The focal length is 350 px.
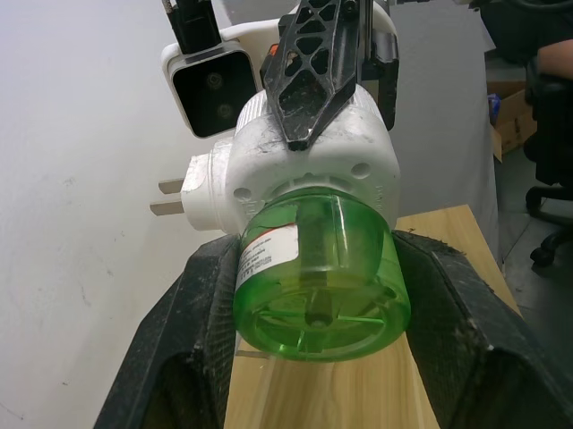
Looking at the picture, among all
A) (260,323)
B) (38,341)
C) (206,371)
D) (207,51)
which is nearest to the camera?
(206,371)

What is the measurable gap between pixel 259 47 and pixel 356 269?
144 mm

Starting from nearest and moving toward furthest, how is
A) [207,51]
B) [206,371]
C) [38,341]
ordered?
1. [206,371]
2. [207,51]
3. [38,341]

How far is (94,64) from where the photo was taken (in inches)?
12.58

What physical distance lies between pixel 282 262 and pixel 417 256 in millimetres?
30

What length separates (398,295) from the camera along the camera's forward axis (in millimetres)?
75

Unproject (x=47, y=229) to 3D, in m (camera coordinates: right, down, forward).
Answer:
(-0.166, 0.011, 0.242)

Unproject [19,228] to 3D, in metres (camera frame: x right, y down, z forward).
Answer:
(-0.173, 0.010, 0.226)

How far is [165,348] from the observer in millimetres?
57

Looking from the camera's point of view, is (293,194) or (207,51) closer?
(293,194)

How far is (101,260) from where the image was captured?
10.87 inches

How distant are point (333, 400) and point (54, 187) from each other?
0.938 ft

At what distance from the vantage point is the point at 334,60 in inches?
4.04

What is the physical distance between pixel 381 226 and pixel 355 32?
0.256 ft

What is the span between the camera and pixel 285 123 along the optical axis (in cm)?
9.2

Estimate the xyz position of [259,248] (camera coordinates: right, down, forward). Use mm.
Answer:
(-6, 8, 80)

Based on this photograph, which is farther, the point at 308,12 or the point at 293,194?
the point at 308,12

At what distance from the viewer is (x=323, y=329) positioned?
0.271 ft

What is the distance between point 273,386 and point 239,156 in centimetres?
31.4

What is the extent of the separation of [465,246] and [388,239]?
0.384m

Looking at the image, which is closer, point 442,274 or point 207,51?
point 442,274

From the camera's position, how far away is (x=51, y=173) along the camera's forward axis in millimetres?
257

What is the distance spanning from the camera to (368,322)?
8.1 cm
